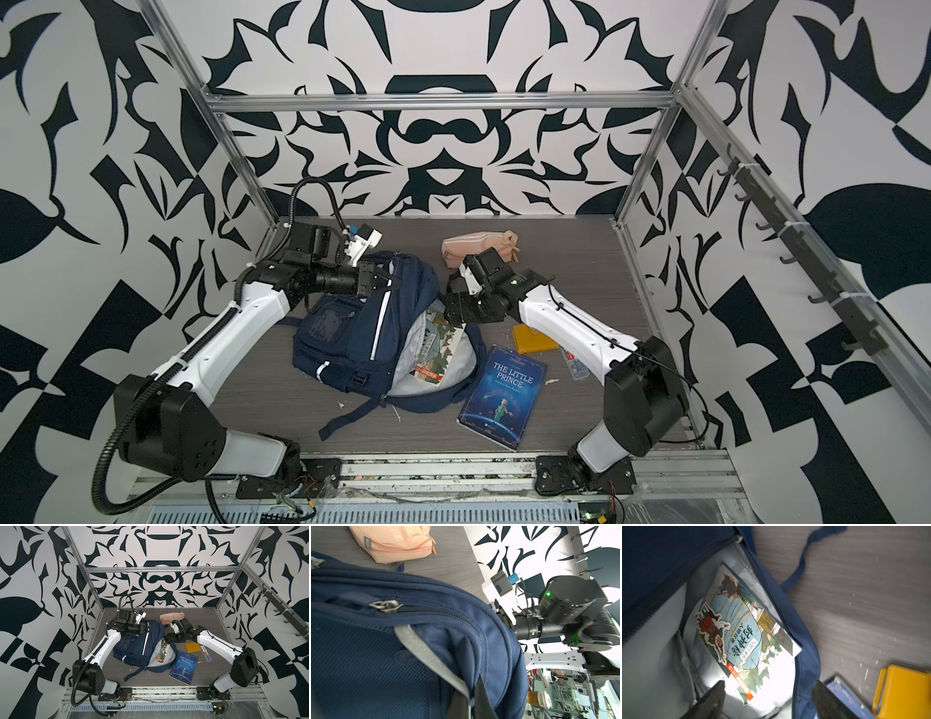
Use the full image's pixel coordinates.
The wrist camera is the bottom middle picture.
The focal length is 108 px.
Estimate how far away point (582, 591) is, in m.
0.149
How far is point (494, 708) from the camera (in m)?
0.104
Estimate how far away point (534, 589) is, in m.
0.652
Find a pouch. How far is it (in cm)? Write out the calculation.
Pixel: (394, 544)
Edges: (358, 544), (432, 544)
Size in pixels = 432 − 358 = 74 px
True size ≈ 20.2 cm
Depth = focal length × true size / size in pixels = 108 × 20.2 / 74 = 29.5 cm
